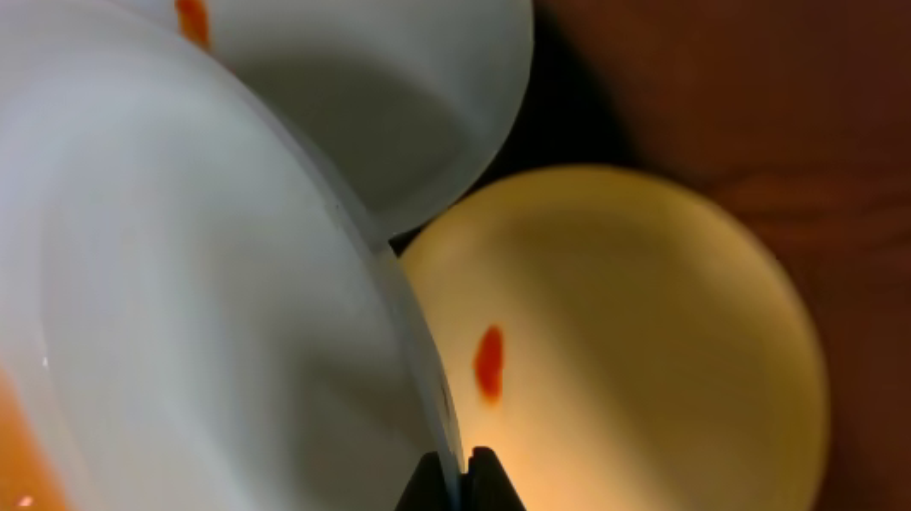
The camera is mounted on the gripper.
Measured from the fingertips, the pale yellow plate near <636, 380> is 18 cm away.
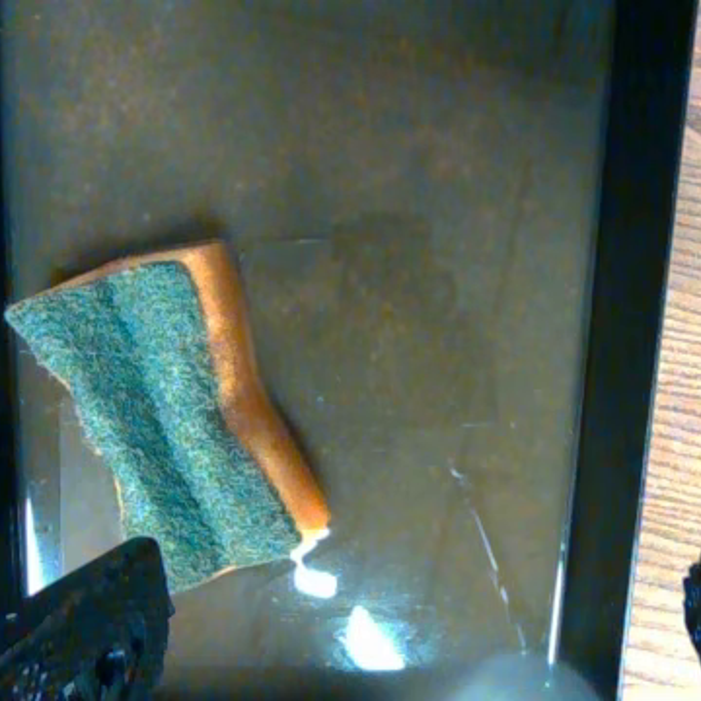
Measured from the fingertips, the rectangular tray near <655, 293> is 10 cm away.
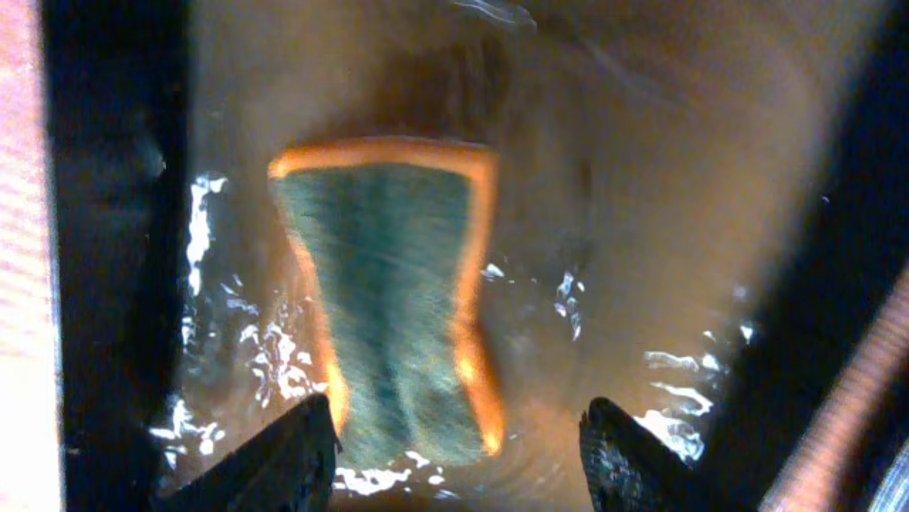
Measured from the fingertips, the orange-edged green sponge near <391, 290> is 4 cm away.
